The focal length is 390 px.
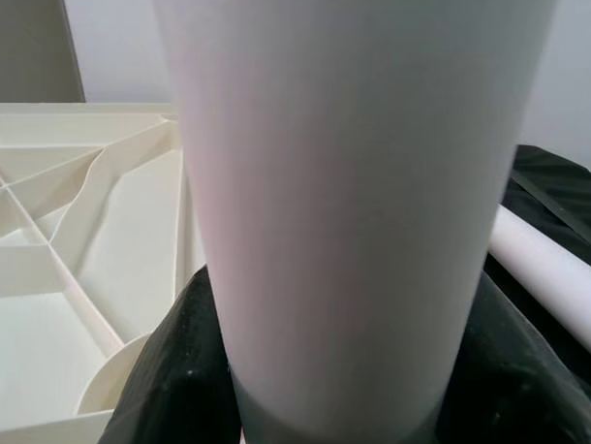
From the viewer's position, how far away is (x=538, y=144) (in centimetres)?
47.3

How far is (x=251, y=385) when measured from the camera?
0.059m

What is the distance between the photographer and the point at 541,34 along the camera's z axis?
46 millimetres

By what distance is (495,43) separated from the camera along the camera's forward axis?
4.3 cm

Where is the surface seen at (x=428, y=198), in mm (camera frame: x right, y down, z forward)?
(17, -3, 50)

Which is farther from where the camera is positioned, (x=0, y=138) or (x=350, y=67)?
(x=0, y=138)

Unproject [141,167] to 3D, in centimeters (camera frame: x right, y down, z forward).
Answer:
(-14.2, -5.1, 35.8)

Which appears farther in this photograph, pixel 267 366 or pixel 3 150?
pixel 3 150

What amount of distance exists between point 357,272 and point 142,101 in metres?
0.492

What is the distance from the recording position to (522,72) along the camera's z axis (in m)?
0.047

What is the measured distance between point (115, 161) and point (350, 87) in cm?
35.6

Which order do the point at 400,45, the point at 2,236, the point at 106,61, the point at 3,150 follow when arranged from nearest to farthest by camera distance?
the point at 400,45, the point at 2,236, the point at 3,150, the point at 106,61

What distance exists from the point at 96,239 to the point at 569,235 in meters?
0.377

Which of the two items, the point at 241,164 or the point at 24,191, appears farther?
the point at 24,191

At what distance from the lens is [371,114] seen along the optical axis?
0.044m

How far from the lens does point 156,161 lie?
1.245 feet

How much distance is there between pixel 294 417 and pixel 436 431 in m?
0.026

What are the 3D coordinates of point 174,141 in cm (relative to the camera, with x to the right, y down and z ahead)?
(-12.8, -8.6, 40.9)

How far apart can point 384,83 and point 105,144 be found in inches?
16.07

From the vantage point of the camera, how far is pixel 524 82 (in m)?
0.048

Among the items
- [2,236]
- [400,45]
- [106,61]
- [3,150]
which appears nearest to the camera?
[400,45]

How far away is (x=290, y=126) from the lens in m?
0.045
